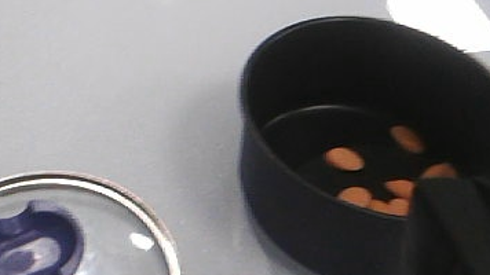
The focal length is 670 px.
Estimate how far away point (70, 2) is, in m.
0.610
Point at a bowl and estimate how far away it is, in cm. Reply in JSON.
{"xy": [410, 110], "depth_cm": 48.2}
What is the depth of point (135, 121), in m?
0.503
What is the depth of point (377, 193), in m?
0.455
